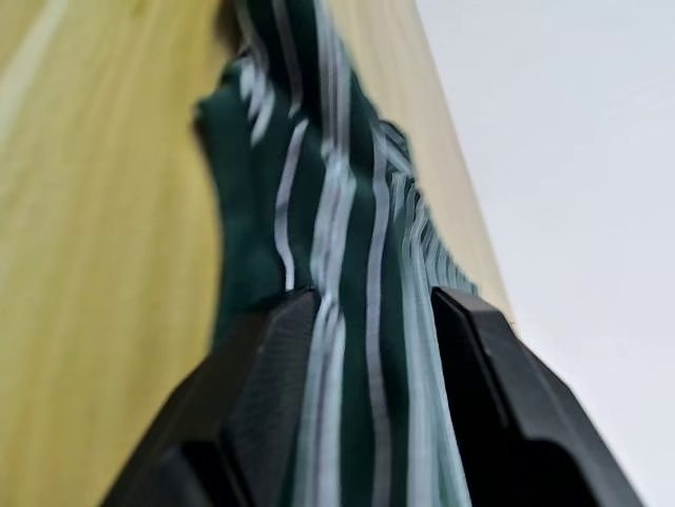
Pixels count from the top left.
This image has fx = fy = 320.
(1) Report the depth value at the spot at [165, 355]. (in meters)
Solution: 0.094 meters.
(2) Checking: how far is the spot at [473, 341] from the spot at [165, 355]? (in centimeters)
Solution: 8.4 centimeters.
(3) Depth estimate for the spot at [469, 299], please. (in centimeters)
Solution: 8.0 centimeters.
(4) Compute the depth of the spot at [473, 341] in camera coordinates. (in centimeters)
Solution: 6.7 centimeters.
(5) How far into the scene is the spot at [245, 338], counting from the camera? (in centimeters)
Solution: 6.6 centimeters.
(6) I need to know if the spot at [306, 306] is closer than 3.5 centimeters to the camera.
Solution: No.
